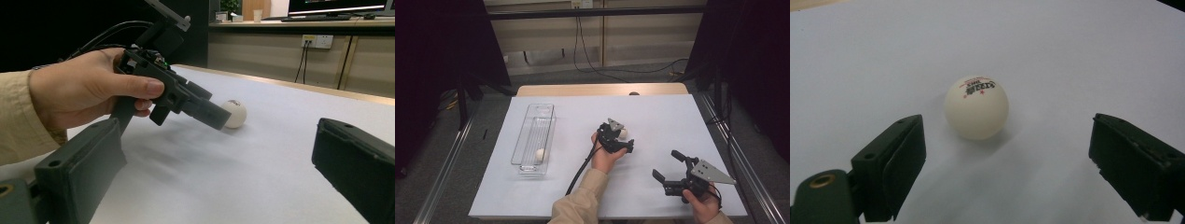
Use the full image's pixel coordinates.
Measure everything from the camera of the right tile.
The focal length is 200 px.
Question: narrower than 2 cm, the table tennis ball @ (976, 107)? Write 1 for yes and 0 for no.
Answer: 0

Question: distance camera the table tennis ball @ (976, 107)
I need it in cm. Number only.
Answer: 10.8

